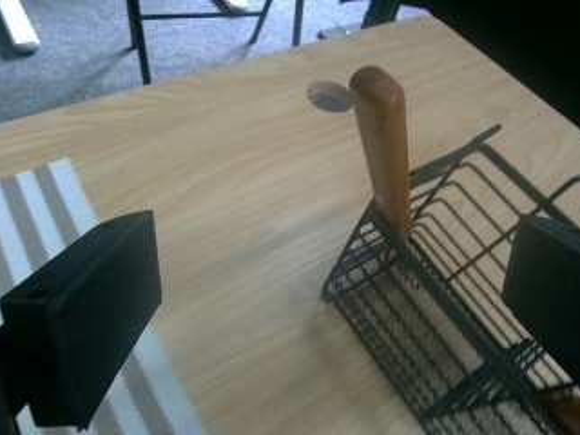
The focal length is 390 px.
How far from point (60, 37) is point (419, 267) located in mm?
1522

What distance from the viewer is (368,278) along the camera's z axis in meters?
0.287

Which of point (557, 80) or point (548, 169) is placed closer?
point (548, 169)

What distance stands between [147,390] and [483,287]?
0.809 ft

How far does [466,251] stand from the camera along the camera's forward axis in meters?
0.321

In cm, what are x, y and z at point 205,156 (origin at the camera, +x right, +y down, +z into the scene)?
(-7.1, -5.2, 33.4)

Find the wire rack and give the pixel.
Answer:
(455, 299)

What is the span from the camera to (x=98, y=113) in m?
0.342

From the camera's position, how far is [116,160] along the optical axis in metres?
0.317

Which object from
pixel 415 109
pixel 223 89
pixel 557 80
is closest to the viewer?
pixel 223 89

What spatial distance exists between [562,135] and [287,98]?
0.314 meters

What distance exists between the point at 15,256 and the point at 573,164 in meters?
0.512

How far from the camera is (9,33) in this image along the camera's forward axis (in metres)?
1.205

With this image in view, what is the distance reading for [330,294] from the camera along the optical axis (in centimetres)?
27.8

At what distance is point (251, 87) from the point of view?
394mm

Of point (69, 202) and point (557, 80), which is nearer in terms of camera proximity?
point (69, 202)

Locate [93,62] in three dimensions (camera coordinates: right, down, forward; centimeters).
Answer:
(-62.9, -49.6, 125.2)

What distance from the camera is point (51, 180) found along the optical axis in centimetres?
29.6
